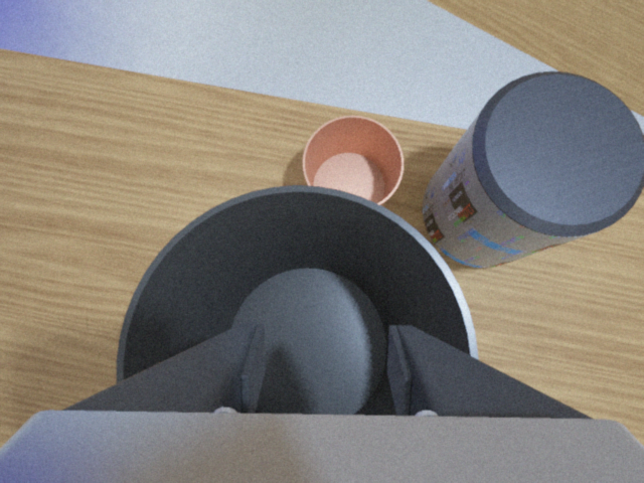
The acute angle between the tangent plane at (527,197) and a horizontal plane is 0 deg.
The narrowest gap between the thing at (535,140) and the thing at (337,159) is 2 cm.
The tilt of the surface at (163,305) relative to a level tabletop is 81 deg.
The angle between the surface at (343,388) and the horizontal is 0 deg.
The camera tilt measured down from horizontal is 80 deg.
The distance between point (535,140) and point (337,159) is 14 cm.
